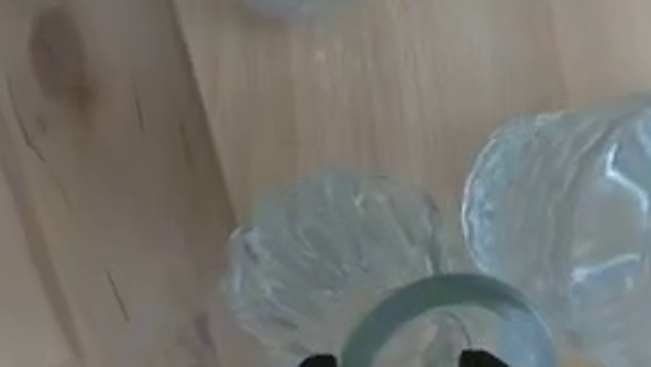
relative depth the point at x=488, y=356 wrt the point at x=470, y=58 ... -0.13 m
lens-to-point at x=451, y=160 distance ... 0.23 m
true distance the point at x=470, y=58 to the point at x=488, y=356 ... 0.14 m
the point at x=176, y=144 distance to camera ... 0.26 m
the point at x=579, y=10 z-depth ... 0.23 m
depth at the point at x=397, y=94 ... 0.22 m
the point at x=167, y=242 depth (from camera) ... 0.26 m
